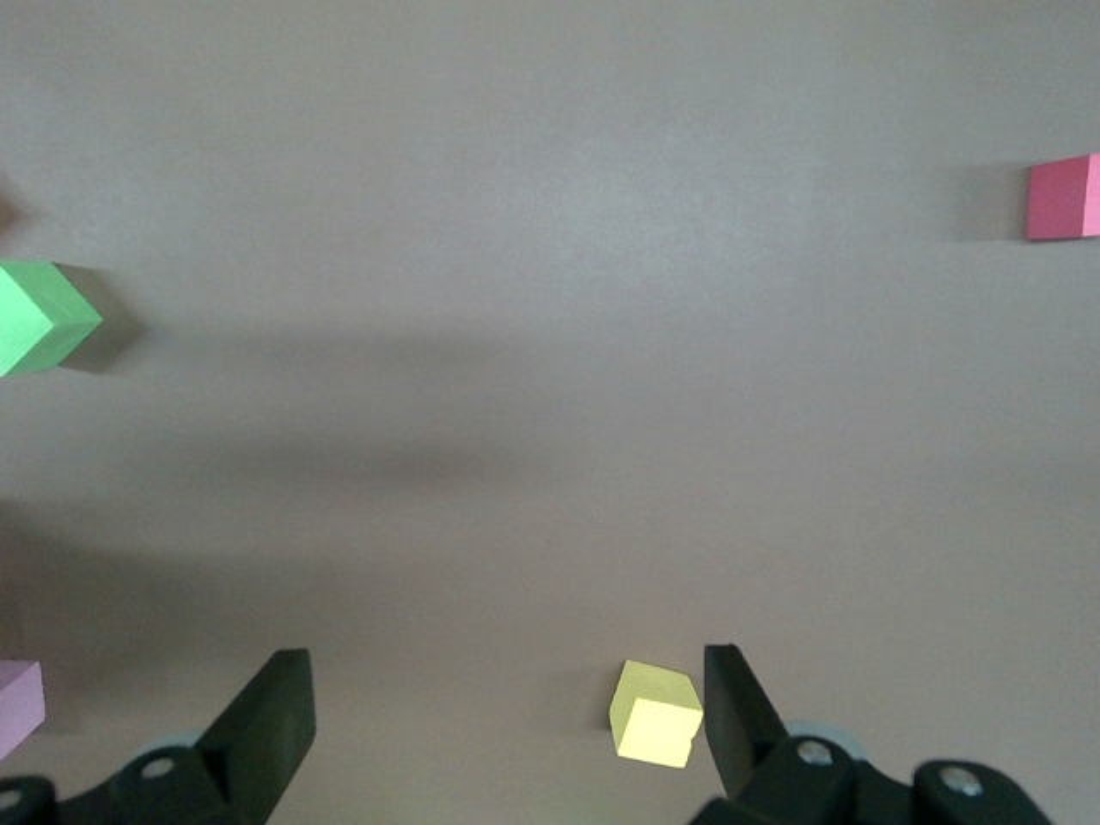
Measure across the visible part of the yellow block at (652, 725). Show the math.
Real size ≈ 8.0 cm
Edges: (644, 760), (667, 670)
Size in the image = √((667 − 644)² + (760 − 670)²) = 93 px
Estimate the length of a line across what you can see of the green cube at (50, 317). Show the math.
Real size ≈ 8.1 cm
Edges: (50, 263), (50, 366)
Size in the image = 366 − 263 = 103 px
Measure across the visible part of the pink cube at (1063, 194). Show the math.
Real size ≈ 5.9 cm
Edges: (1063, 160), (1063, 238)
Size in the image = 238 − 160 = 78 px
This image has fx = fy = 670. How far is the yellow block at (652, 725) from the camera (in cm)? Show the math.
Distance = focal length × real size / size in the image = 670 × 8.0 / 93 = 57.6 cm
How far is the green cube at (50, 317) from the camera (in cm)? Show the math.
Distance = focal length × real size / size in the image = 670 × 8.1 / 103 = 52.7 cm
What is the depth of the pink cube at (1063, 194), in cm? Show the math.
Distance = focal length × real size / size in the image = 670 × 5.9 / 78 = 50.7 cm
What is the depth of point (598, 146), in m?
0.527
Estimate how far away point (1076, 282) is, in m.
0.563
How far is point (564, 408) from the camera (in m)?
0.569
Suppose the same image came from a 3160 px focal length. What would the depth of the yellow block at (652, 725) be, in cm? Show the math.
Distance = focal length × real size / size in the image = 3160 × 8.0 / 93 = 271.8 cm
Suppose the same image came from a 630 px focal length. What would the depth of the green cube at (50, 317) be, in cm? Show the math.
Distance = focal length × real size / size in the image = 630 × 8.1 / 103 = 49.5 cm
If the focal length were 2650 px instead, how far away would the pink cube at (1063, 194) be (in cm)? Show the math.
Distance = focal length × real size / size in the image = 2650 × 5.9 / 78 = 200.4 cm
